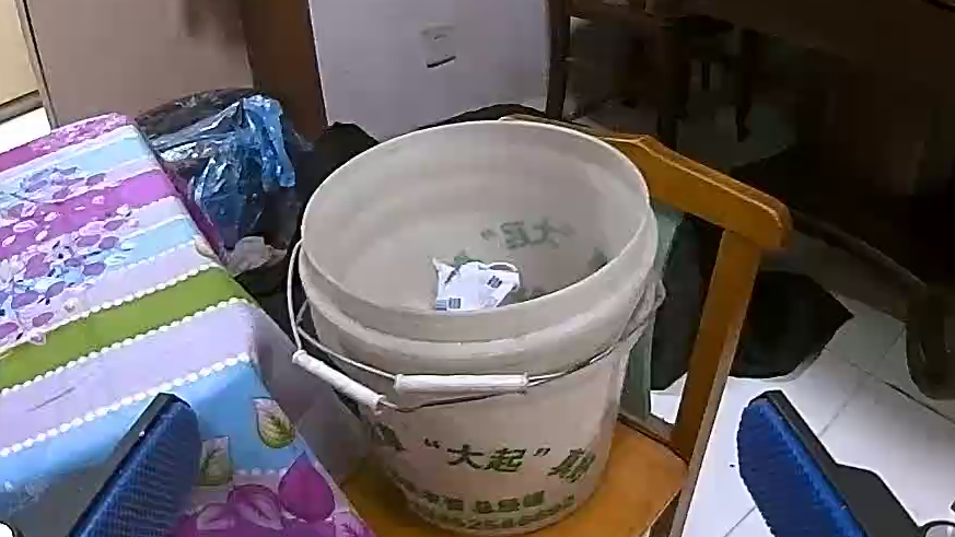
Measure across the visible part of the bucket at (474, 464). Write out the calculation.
True size ≈ 34.1 cm
Edges: (475, 123), (475, 533)
Size in pixels = 533 - 123 = 410 px
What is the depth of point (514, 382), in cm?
35.4
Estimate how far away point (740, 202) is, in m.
0.471
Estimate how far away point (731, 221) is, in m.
0.481
